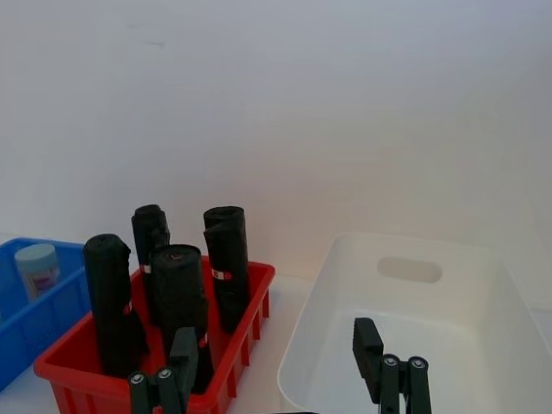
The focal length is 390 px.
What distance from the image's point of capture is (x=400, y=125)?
0.503 meters

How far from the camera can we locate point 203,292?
1.154 ft

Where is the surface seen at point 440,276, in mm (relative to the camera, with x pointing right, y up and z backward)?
(206, -88, -485)

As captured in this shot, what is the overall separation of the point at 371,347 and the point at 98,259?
287 mm

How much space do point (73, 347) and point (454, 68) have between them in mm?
526

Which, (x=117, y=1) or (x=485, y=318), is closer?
(x=485, y=318)

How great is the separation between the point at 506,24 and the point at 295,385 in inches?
17.52

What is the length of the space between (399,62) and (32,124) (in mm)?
595

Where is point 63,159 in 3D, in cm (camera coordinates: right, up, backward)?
(-36.9, 8.3, -65.8)

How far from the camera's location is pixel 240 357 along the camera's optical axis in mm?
410

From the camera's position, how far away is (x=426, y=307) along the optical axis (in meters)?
0.499

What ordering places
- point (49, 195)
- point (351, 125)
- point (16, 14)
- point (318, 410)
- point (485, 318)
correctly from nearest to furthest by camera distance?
point (318, 410)
point (485, 318)
point (351, 125)
point (16, 14)
point (49, 195)

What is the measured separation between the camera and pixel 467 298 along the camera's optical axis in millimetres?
476

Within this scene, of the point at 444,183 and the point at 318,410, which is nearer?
the point at 318,410

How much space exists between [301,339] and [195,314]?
98 mm

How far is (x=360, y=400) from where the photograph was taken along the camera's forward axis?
1.288 ft

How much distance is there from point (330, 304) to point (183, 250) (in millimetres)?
229

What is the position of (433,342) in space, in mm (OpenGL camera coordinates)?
(192, -166, -469)

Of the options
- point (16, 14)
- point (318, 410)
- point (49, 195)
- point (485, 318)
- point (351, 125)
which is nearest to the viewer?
point (318, 410)

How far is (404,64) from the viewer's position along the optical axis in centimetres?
47.7

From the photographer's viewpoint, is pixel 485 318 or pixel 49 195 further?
pixel 49 195

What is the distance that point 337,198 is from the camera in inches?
22.04

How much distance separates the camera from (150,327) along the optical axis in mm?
497
